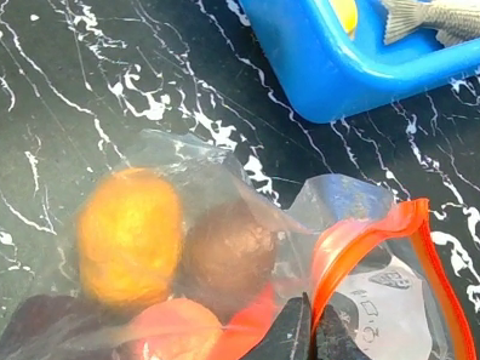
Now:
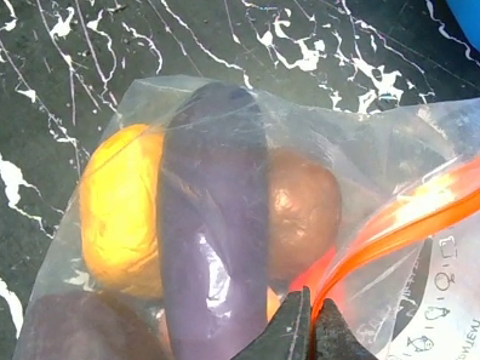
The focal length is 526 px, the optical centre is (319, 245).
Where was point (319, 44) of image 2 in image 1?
[165, 97]
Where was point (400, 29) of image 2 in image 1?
[236, 91]
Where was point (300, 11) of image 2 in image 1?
[148, 68]
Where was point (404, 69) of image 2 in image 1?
[238, 125]
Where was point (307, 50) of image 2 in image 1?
[154, 102]
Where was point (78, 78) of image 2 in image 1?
out of view
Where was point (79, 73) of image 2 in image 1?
out of view
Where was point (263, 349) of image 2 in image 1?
on the gripper
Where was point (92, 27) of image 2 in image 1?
out of view
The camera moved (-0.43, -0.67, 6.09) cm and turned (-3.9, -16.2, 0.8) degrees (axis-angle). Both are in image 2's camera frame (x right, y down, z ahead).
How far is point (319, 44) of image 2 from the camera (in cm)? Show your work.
Same point in image 1: (165, 97)
Lens distortion: small
Without the rotation = (165, 97) rotated by (3.9, 16.2, -0.8) degrees = (314, 66)
Shift in y = 66 - 44 = 22 px
Pixels from centre = 66 - 245 = -179 px
Depth = (focal length * move down - pixels from centre * move ahead) / shift = (526 * (-0.67) - (-179) * 6.09) / 22 = (-352.42 - (-1090.11)) / 22 = 737.69 / 22 = 33.5 cm
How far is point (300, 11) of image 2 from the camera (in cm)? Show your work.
Same point in image 1: (148, 68)
Lens distortion: small
Without the rotation = (148, 68) rotated by (3.9, 16.2, -0.8) degrees = (298, 38)
Shift in y = 38 - 11 = 27 px
Pixels from centre = 38 - 245 = -207 px
Depth = (focal length * move down - pixels from centre * move ahead) / shift = (526 * (-0.67) - (-207) * 6.09) / 27 = (-352.42 - (-1260.63)) / 27 = 908.21 / 27 = 33.6 cm
